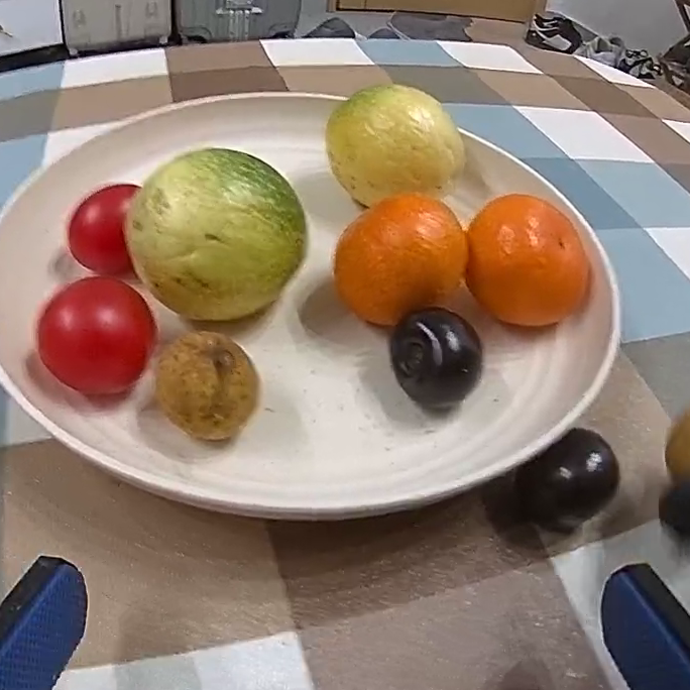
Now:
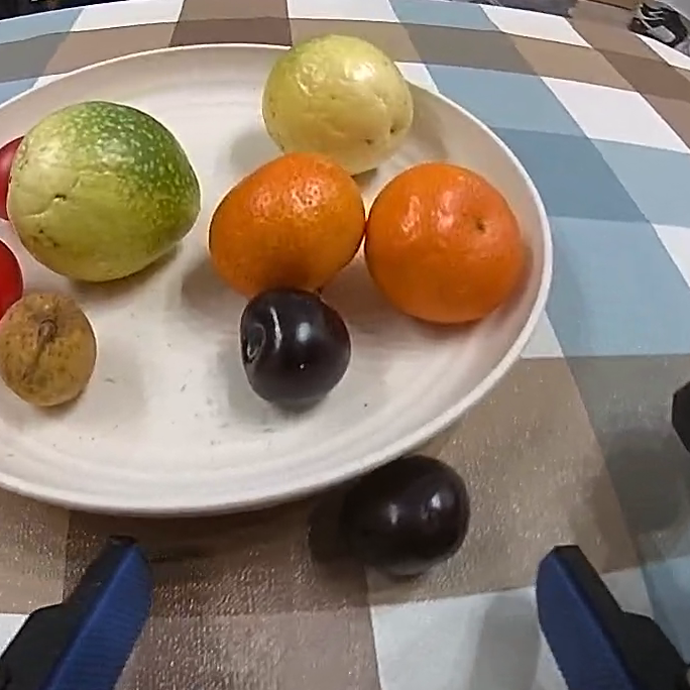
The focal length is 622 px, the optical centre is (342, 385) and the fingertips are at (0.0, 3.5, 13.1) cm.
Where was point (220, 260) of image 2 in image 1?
[354, 290]
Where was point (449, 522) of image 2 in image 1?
[608, 470]
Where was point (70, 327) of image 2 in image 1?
[239, 358]
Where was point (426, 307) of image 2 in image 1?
[527, 314]
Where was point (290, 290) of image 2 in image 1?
[426, 308]
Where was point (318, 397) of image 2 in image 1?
[463, 398]
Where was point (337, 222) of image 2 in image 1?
[458, 248]
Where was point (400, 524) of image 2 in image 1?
[573, 479]
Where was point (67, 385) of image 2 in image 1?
[245, 414]
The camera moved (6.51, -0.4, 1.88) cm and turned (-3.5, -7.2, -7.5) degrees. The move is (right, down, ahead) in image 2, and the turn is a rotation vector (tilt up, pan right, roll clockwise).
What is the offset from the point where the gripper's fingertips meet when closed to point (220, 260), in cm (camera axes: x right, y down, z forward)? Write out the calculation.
Match in image 1: (354, 290)
Lens distortion: small
With the camera's turn undone = (354, 290) rotated by (3.5, 7.2, 7.5) degrees = (448, 257)
Disparity in x = 448 - 220 = 228 px
Pixels from centre = 448 - 342 = 106 px
Depth = (focal length * move right - pixels from centre * move ahead) / disparity = (622 * 6.51 - 106 * 1.88) / 228 = (4049.22 - 199.28) / 228 = 3849.94 / 228 = 16.9 cm
Right of the camera = (x - centre x) * depth / focal length = (220 - 342) * 16.9 / 622 = -3.3 cm
Down from the camera = (y - centre y) * depth / focal length = (260 - 385) * 16.9 / 622 = -3.4 cm
Offset = (right, down, depth) - fingertips = (-3.3, -3.4, 16.9) - (0.0, 3.5, 13.1) = (-3.3, -6.9, 3.8) cm
Between the fingers? no
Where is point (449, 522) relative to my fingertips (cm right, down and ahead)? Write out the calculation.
Match in image 1: (608, 470)
Lens distortion: too large to triangulate
Depth: about 12.6 cm
Right of the camera = (x - centre x) * depth / focal length = (449 - 342) * 12.6 / 622 = 2.2 cm
Down from the camera = (y - centre y) * depth / focal length = (522 - 385) * 12.6 / 622 = 2.8 cm
Offset = (right, down, depth) - fingertips = (2.2, 2.8, 12.6) - (0.0, 3.5, 13.1) = (2.2, -0.7, -0.5) cm
Between the fingers? maybe
